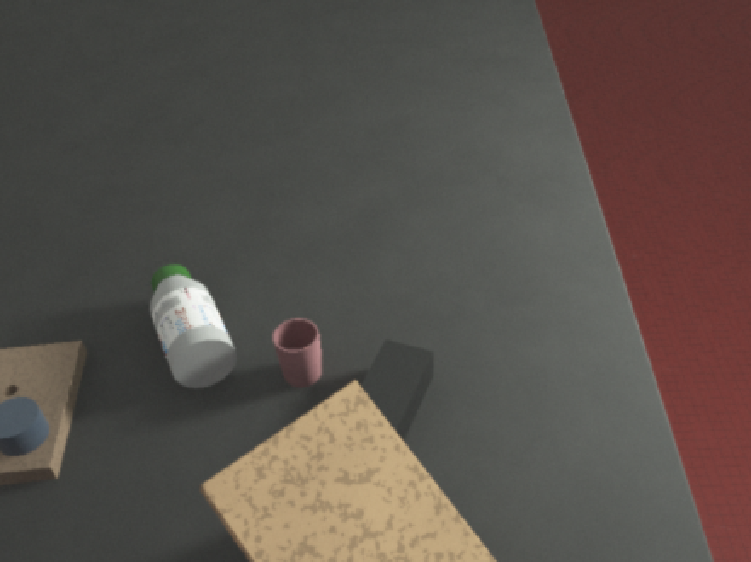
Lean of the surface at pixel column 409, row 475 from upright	65°
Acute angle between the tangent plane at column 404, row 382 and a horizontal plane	0°
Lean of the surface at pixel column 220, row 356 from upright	0°
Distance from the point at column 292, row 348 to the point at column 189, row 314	3.0 inches
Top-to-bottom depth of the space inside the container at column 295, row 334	1.2 inches
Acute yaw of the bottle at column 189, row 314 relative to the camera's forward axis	22°
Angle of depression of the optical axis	42°
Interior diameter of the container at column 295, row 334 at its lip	1.1 inches
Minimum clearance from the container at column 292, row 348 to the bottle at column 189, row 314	1.2 inches
